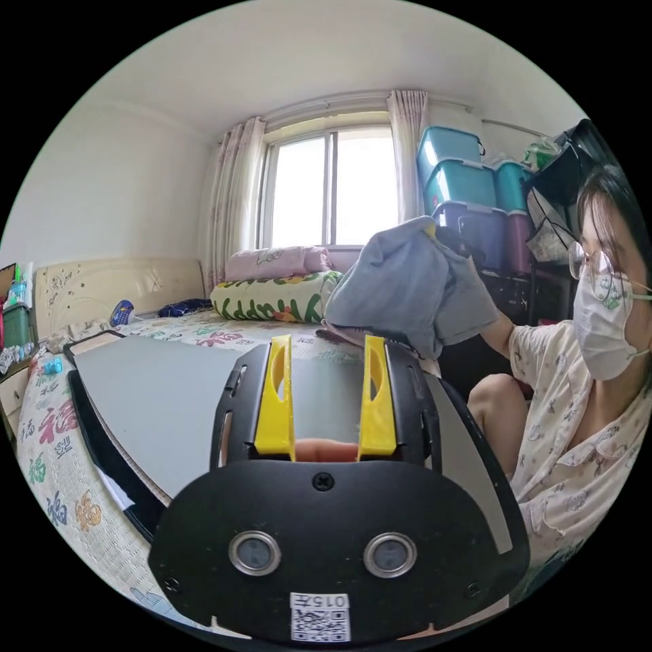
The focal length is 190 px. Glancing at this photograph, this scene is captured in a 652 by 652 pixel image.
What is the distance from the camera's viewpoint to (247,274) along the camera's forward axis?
220.9cm

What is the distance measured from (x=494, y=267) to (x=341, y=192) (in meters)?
2.642

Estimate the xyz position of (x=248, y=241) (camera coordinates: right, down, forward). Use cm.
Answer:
(-142.1, -158.2, 300.6)

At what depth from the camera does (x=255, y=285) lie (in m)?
2.057

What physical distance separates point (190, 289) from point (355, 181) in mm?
3599

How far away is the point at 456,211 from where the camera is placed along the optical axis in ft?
4.531

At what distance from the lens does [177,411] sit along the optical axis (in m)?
0.458

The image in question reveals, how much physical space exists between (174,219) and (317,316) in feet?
11.403

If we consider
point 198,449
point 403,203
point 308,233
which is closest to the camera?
point 198,449

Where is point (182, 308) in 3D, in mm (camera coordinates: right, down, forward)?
(-2275, -355, 2457)

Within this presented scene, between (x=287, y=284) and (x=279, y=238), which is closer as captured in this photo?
(x=287, y=284)

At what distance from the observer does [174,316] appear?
2290mm

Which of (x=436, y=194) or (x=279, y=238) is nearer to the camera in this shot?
(x=436, y=194)

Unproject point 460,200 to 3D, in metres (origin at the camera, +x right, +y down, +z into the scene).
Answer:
(1.314, -1.303, 1.362)

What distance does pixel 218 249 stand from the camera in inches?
113.73

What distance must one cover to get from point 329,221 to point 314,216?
0.303 meters

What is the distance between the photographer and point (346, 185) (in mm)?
2722

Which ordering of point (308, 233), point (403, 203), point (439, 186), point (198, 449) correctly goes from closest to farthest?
point (198, 449) → point (439, 186) → point (403, 203) → point (308, 233)

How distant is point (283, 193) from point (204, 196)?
1695mm

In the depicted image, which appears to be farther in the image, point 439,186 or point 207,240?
point 207,240

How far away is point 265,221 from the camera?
3166 millimetres

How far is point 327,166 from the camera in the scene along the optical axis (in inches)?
105.28

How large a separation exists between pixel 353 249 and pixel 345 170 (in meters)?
1.634
